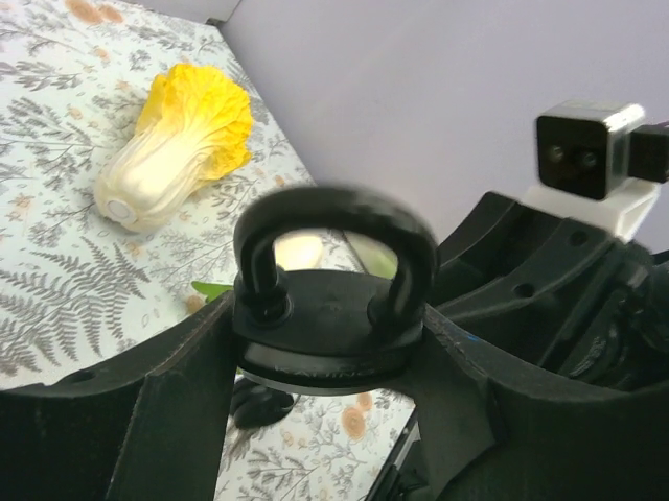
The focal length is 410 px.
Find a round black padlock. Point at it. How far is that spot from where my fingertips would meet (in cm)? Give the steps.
Where the fingertips would meet: at (322, 303), depth ~ 14.9 cm
Round black padlock: at (319, 331), depth ~ 11.1 cm
Ahead = object depth - fingertip depth = 11.1 - 14.9 = -3.8 cm
Right of the fingertips ~ -0.1 cm
Down from the fingertips ~ 0.3 cm
Total distance = sqrt(ahead**2 + right**2 + down**2) = sqrt((-3.8)**2 + (-0.1)**2 + 0.3**2) = 3.8 cm
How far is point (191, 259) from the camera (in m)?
0.442
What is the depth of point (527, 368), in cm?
8.2
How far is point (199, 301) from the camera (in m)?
0.424
